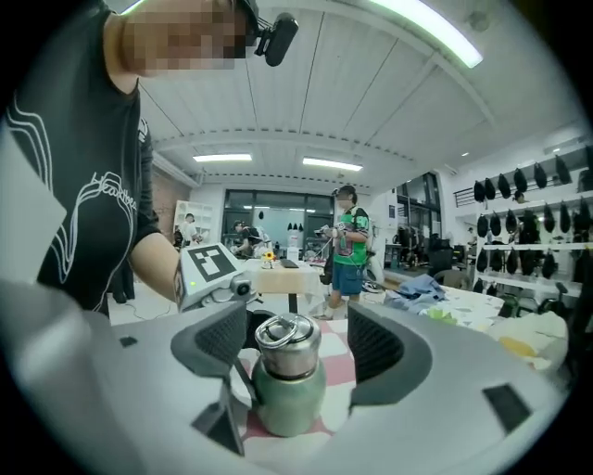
From the lens, the spot at [195, 131] is about 1.86 m away.
The photo places the spot at [283, 187] at a depth of 4.12 m.
The spot at [302, 178] lies at roughly 3.99 m from the camera.
The front-to-back separation from the spot at [413, 287] back to the spot at [378, 208] is 3.51 m.
The distance between the lens and the spot at [284, 110] is 1.63 m.
The segment joining the spot at [413, 287] and the spot at [302, 178] has a length of 3.88 m.
